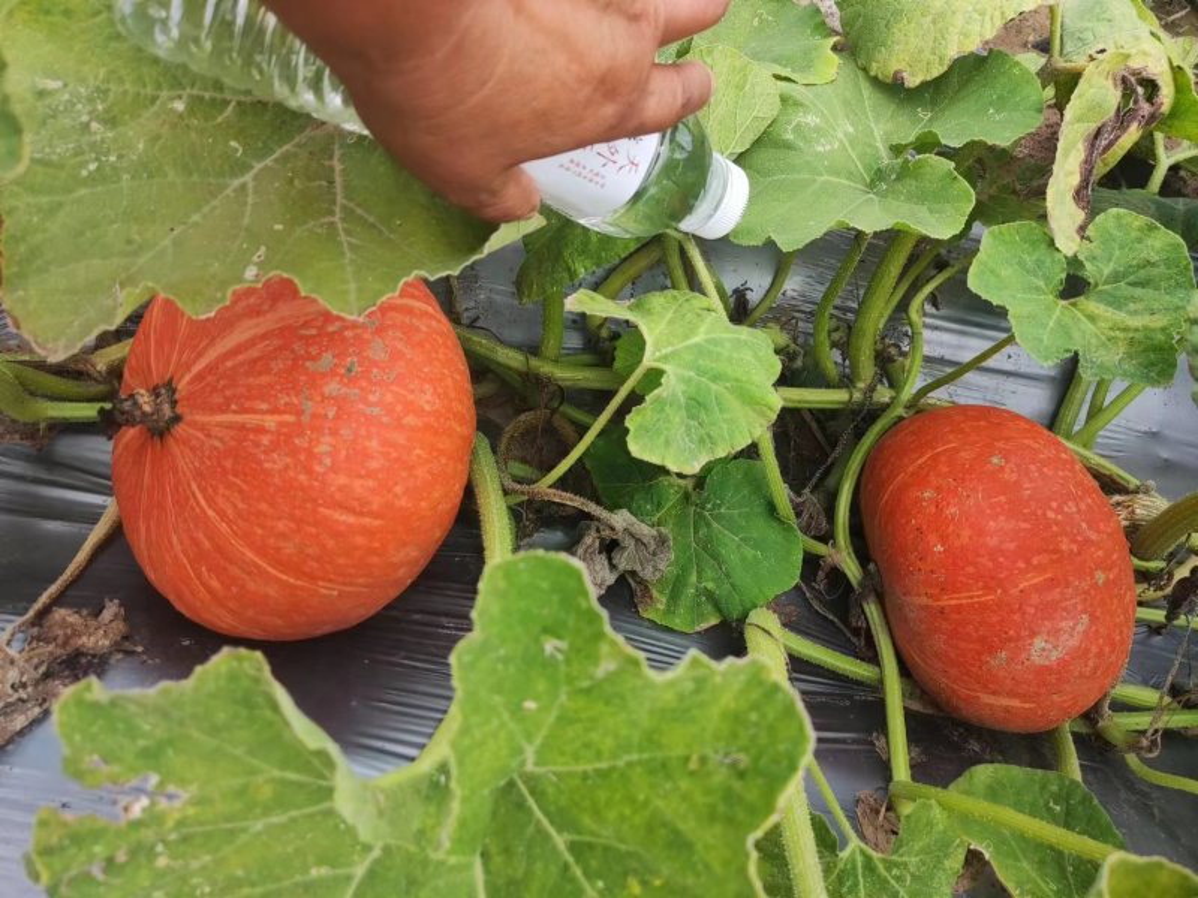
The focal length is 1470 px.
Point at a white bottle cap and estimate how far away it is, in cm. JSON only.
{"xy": [725, 202], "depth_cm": 63.6}
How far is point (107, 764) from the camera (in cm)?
48.2
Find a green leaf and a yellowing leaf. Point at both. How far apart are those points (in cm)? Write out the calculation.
Green leaf: at (879, 166), depth ≈ 69.8 cm
Yellowing leaf: at (1102, 132), depth ≈ 67.9 cm
Gap across the image ≈ 10.0 cm
Depth gap = 69.8 − 67.9 = 1.9 cm
Straight-line distance = √(gap across the image² + depth gap²) = √(10.0² + 1.9²) = 10.2 cm
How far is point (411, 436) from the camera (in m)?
0.605
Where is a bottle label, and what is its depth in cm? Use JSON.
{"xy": [595, 175], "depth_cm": 55.3}
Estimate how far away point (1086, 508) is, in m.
0.678
